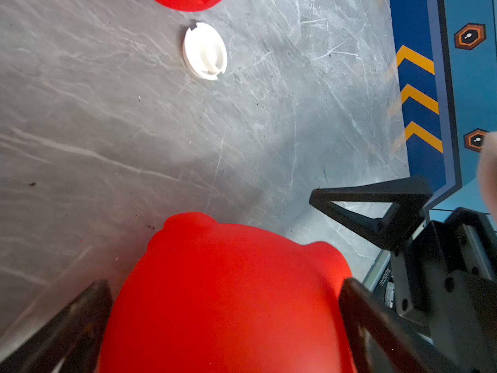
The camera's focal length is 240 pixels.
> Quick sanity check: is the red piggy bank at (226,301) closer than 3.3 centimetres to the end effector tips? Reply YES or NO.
YES
